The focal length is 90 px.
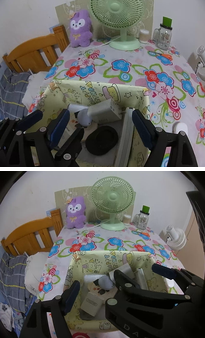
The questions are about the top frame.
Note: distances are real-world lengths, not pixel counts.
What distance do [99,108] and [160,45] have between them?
47.1 centimetres

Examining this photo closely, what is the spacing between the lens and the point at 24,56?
1.995 feet

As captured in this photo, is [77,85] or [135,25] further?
[135,25]

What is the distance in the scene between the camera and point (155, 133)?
0.209ft

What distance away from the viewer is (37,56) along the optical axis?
628mm

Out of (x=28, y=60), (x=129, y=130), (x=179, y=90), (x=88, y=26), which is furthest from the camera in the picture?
(x=28, y=60)

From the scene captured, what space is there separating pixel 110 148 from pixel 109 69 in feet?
0.84

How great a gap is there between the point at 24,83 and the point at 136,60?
0.88 metres

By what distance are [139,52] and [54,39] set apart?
534 millimetres

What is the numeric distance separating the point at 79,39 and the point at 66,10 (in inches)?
9.07

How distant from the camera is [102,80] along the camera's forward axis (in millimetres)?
299

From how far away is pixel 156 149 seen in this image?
0.04 metres

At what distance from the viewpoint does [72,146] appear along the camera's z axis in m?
0.07

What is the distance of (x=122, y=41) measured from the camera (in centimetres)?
43.8

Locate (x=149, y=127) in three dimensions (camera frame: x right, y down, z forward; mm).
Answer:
(45, 41, 72)

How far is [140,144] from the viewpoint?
0.10m

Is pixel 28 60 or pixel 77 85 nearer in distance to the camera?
pixel 77 85

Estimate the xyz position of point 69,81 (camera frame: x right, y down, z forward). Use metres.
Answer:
(-0.066, -0.003, 0.175)

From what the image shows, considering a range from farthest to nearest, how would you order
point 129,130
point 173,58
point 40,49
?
point 40,49
point 173,58
point 129,130

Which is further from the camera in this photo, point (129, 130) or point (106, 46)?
point (106, 46)

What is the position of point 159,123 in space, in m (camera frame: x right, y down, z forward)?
(0.145, 0.099, 0.185)

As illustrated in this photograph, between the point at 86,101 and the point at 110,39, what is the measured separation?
0.45 metres

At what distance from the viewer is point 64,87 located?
18.9 centimetres
